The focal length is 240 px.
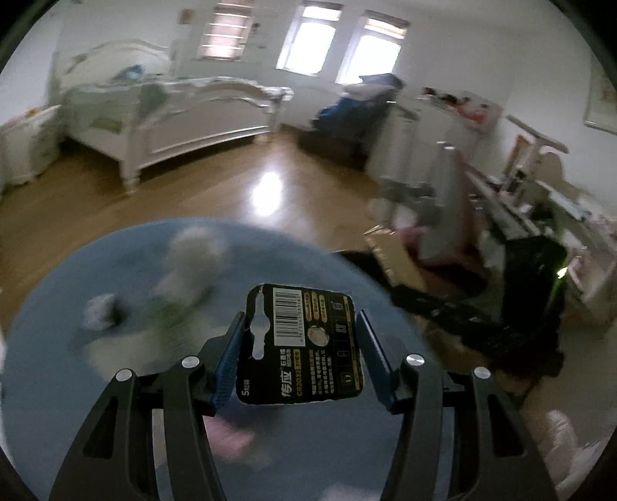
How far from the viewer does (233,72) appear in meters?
2.721

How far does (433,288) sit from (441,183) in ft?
1.086

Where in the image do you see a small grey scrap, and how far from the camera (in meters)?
(101,311), 0.180 meters

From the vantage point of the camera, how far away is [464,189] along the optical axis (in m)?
0.517

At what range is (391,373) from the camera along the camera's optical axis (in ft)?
0.231

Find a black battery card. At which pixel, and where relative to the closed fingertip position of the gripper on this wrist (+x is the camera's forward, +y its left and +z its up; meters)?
(303, 347), offset (-0.037, -0.001, -0.002)

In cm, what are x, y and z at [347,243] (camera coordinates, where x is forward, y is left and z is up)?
(144.8, -27.5, 8.4)

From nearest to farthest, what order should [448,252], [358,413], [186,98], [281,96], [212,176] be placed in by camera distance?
[358,413]
[448,252]
[186,98]
[212,176]
[281,96]

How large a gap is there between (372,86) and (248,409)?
2803mm

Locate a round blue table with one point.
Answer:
(58,301)

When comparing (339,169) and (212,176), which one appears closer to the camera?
(212,176)

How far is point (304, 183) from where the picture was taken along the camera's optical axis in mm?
1891

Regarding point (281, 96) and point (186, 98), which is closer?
point (186, 98)

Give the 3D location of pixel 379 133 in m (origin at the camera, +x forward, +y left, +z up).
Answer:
(2.332, -0.868, 1.397)

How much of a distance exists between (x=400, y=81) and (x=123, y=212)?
2.906m

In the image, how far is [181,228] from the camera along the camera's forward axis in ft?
0.982

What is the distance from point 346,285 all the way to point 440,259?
0.468 metres

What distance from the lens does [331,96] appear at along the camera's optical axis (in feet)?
8.933

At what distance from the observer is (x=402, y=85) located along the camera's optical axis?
2.012 m

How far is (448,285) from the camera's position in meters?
0.638
